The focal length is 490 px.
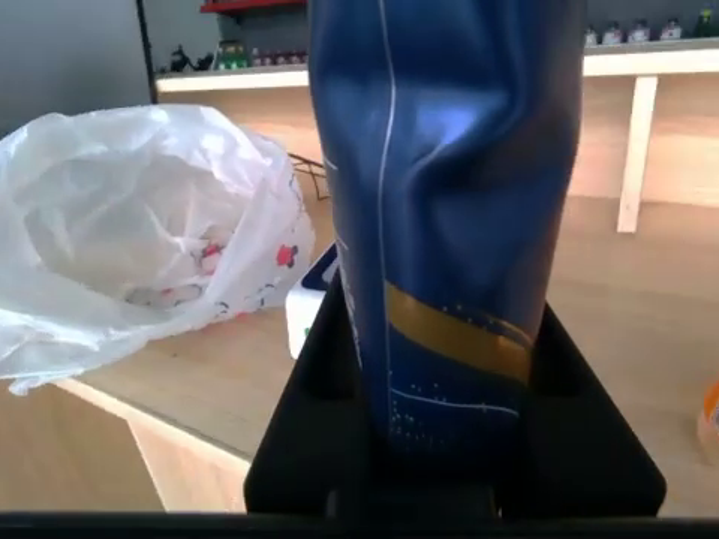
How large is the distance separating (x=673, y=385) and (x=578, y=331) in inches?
2.78

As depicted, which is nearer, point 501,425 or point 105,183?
point 501,425

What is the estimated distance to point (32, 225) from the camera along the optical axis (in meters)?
0.470

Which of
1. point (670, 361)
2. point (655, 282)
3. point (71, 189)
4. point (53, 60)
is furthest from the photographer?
point (53, 60)

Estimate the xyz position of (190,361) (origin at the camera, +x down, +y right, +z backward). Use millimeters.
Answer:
(71, -128, -383)

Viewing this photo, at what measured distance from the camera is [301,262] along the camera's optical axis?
47.2 centimetres

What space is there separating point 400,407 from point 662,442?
0.249 meters

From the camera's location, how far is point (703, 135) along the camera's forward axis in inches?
18.94

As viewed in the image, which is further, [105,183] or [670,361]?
[105,183]

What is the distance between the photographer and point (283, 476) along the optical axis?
67mm

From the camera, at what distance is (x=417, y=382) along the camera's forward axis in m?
0.068

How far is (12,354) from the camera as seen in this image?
330mm

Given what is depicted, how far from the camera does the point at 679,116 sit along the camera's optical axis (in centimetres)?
48.6

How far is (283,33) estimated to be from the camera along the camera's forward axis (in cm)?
220.3

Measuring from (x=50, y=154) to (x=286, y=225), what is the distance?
246mm

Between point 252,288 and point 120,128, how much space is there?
25.2 centimetres

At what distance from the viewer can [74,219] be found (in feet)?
1.683

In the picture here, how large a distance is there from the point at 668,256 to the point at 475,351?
42.7cm

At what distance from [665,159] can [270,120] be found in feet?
2.116

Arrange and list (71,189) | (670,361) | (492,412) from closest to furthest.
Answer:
(492,412) → (670,361) → (71,189)

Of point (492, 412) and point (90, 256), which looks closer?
point (492, 412)

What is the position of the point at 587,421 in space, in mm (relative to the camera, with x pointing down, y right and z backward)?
(23, 35, -72)

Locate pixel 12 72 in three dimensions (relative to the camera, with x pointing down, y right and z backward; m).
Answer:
(-0.377, -0.661, -0.974)
